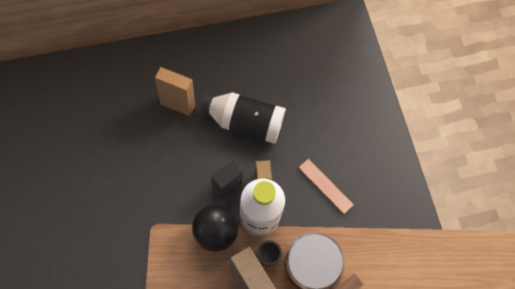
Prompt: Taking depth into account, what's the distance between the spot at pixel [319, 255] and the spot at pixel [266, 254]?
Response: 7.9 centimetres

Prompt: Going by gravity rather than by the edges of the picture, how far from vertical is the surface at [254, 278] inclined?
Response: 90°

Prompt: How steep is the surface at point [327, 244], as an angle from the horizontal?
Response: 1°

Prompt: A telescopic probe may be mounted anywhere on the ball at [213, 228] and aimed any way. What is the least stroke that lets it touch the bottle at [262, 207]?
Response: 0.7 centimetres

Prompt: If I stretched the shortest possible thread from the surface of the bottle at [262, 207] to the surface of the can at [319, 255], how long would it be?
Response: 3.4 centimetres

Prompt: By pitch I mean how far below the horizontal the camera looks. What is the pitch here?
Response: 69°

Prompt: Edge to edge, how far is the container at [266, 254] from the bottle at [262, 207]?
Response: 1.2 centimetres

